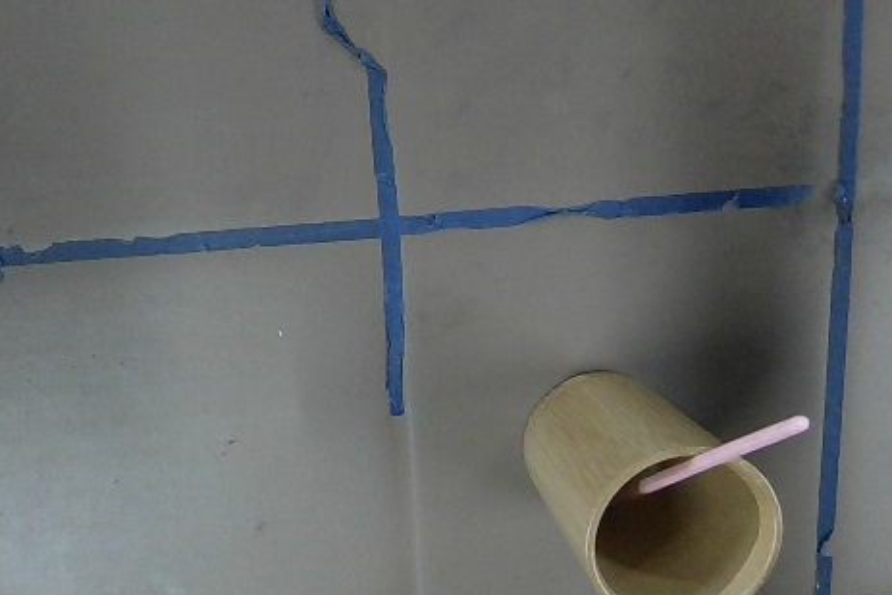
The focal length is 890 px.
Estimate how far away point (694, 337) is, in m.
0.48
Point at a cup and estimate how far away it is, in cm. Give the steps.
Position in the image: (677, 557)
Opposite edges: (530, 420), (753, 591)
Size in pixels = √((753 - 530)² + (591 - 420)²) = 281 px
True size ≈ 14.0 cm
Distance = focal length · true size / size in pixels = 890 · 14.0 / 281 = 44.3 cm
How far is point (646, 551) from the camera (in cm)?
43.7
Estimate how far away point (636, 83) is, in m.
0.44
